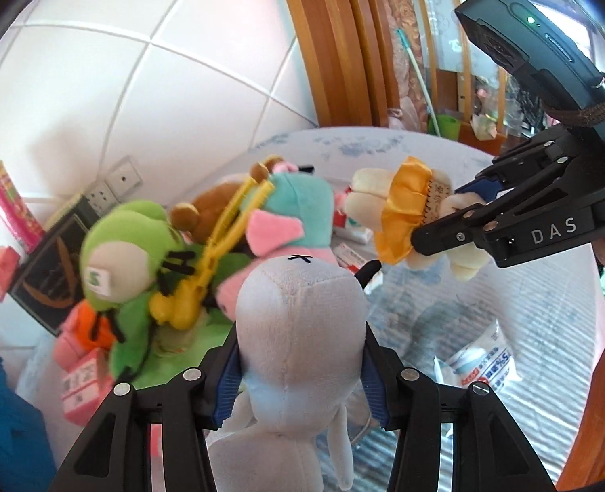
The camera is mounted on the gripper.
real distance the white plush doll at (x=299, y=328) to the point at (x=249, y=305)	2.1 centimetres
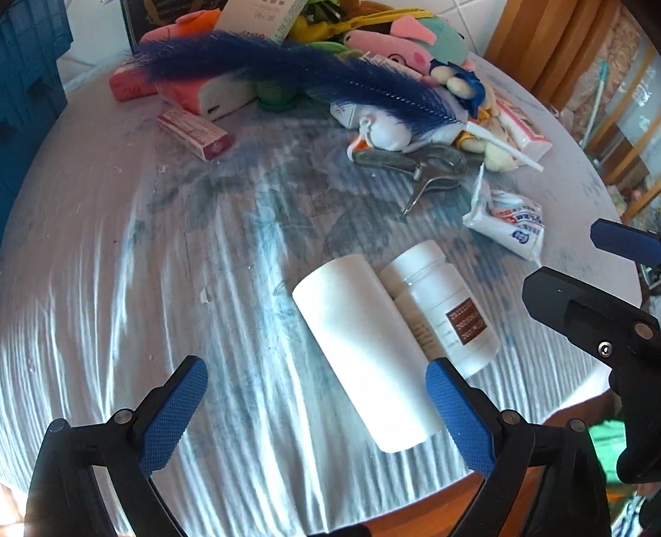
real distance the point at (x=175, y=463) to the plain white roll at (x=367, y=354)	13.5 centimetres
